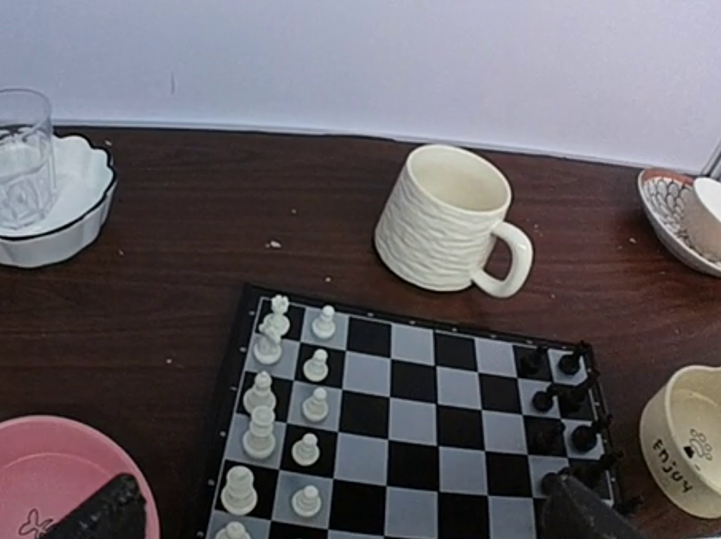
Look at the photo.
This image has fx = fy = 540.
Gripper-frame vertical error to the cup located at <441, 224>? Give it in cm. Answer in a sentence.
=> For the arm to point straight at the cup located at <441, 224>, its up/down shift in the tool frame is 7.1 centimetres down.
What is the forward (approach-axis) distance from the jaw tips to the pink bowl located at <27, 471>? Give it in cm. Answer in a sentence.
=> Measured along the approach axis, the fingertips are short of the pink bowl located at <27, 471> by 10.7 centimetres.
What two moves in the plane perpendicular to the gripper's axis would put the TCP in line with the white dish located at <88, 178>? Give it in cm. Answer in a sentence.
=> Aligning the claw with the white dish located at <88, 178> in gripper coordinates takes 22.2 centimetres left and 4.6 centimetres down.
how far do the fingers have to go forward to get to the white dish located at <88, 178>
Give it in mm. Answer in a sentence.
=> Moving straight along its axis, the tool tip reaches the level of the white dish located at <88, 178> after 342 millimetres.
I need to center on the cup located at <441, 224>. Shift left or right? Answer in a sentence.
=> Aligning the TCP with the cup located at <441, 224> requires a shift to the right.
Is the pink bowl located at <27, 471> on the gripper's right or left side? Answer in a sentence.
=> For alignment with the pink bowl located at <27, 471>, the direction of travel is left.
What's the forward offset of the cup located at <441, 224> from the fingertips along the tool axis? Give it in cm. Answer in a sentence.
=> The along-axis distance from the fingertips to the cup located at <441, 224> works out to 30.2 centimetres.
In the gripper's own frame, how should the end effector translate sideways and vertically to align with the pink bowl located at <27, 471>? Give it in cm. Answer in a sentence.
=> In the gripper's own frame, pointing the fingers straight at the pink bowl located at <27, 471> calls for a shift of 18.1 centimetres left and 14.0 centimetres down.
